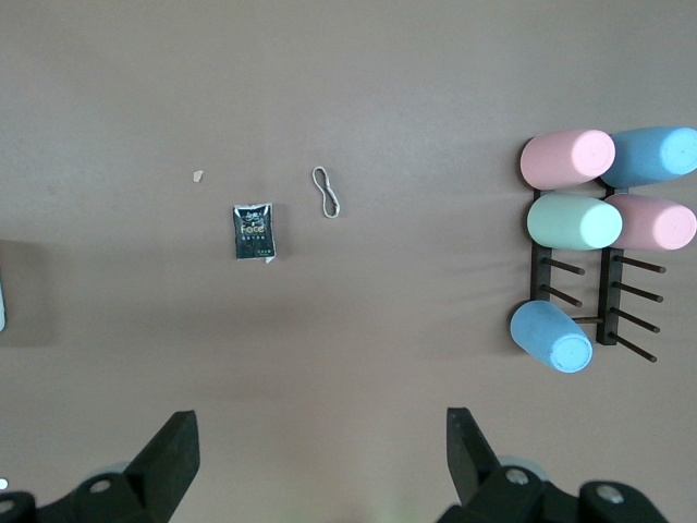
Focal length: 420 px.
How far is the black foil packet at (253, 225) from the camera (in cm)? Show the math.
Real size ≈ 7.4 cm
Edges: (252, 204), (256, 258)
Size in pixels = √((256 - 252)² + (258 - 204)²) = 54 px
Depth = focal length × real size / size in pixels = 420 × 7.4 / 54 = 57.6 cm
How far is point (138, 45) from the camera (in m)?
0.558
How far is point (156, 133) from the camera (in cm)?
58.0
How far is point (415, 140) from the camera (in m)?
0.587
